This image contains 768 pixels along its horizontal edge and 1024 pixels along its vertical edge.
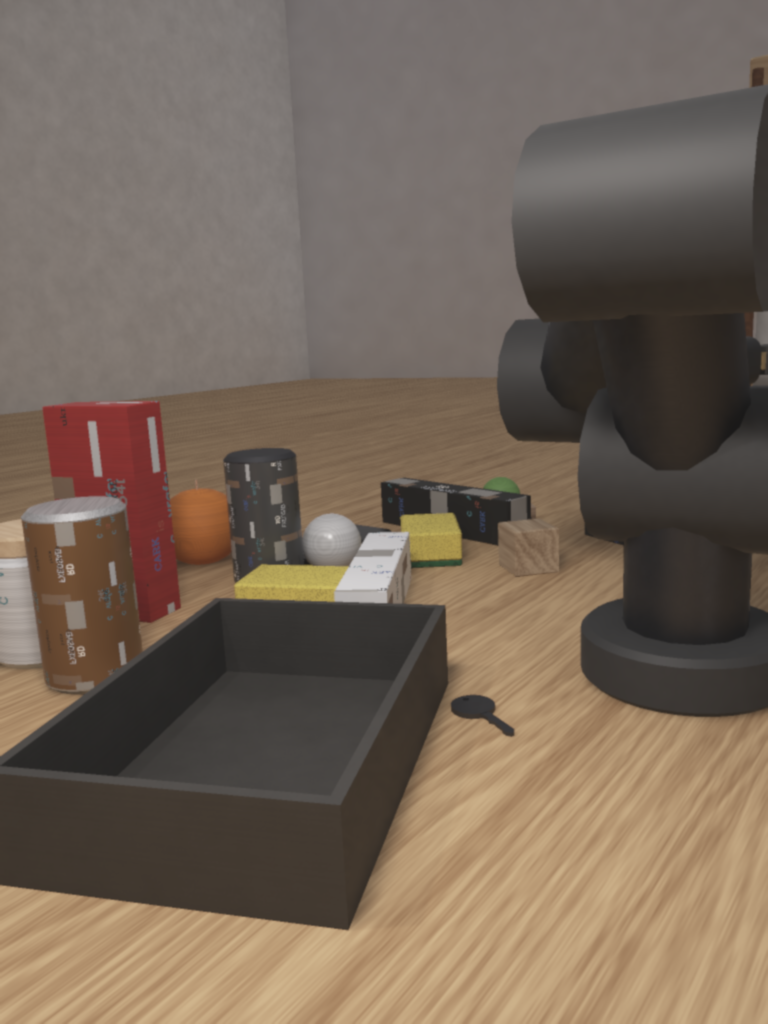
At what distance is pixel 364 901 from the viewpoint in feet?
1.126

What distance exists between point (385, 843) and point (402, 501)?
618 millimetres

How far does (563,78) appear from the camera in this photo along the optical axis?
3205 millimetres

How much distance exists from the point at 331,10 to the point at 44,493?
3.264 m

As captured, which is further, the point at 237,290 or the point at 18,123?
the point at 237,290

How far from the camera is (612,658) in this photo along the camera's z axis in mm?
505

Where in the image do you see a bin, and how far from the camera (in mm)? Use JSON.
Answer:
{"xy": [239, 729], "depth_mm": 492}

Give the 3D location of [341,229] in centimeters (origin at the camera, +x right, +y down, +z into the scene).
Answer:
(-19.8, -131.5, 393.6)

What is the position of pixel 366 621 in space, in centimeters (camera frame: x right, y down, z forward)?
(-1.1, 7.1, 54.5)

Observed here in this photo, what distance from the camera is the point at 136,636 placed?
577 mm

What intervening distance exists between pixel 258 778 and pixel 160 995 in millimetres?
142

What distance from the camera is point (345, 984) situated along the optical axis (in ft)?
0.985

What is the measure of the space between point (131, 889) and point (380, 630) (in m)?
0.235

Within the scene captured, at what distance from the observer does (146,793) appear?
0.336m

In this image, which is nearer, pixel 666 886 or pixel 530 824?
pixel 666 886

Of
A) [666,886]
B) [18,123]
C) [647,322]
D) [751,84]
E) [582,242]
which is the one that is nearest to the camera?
[666,886]

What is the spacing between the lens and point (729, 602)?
0.496 meters

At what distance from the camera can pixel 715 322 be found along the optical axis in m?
0.412
